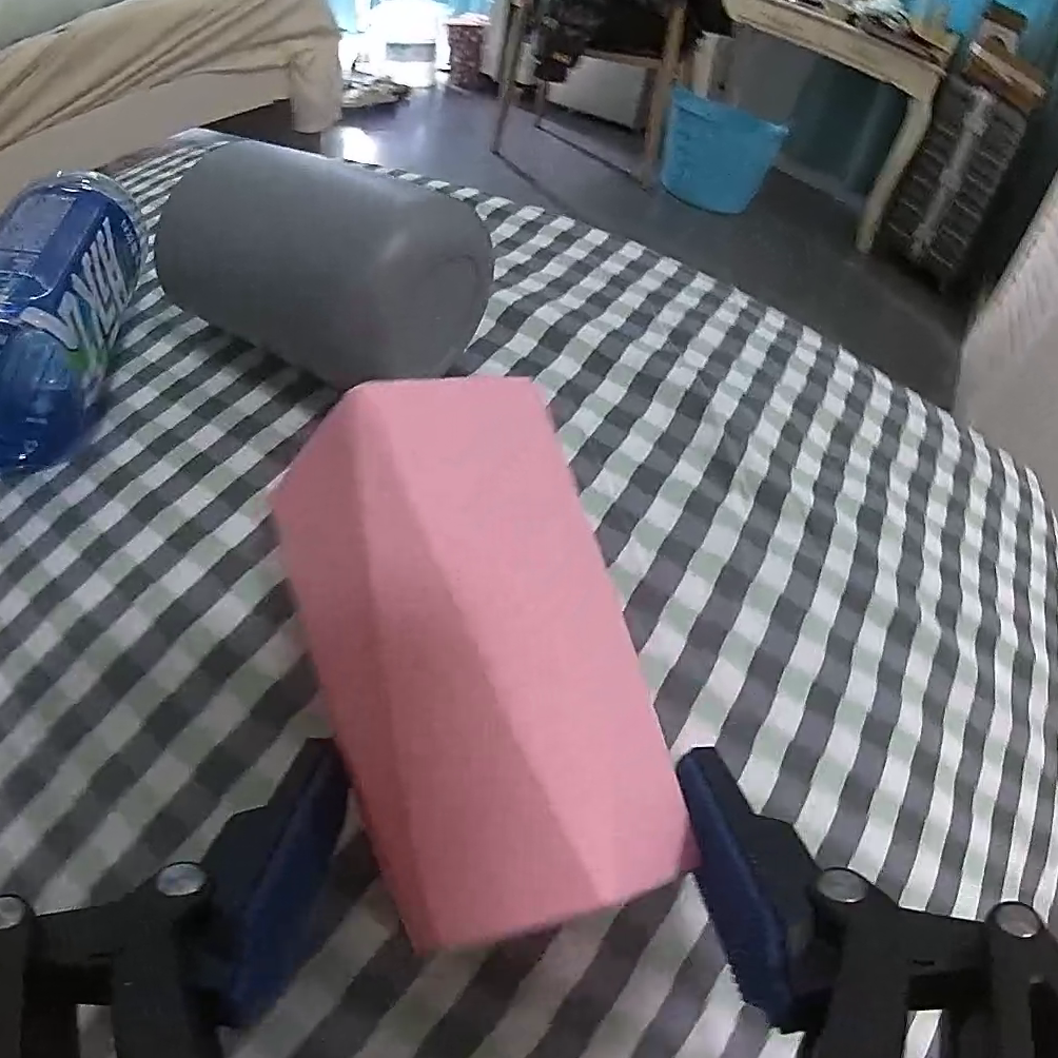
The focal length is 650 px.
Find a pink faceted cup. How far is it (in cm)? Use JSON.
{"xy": [470, 637], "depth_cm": 10.1}
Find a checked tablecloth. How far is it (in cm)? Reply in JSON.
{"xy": [807, 510], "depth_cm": 19.9}
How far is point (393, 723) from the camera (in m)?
0.10
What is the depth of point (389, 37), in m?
1.95
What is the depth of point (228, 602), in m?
0.16
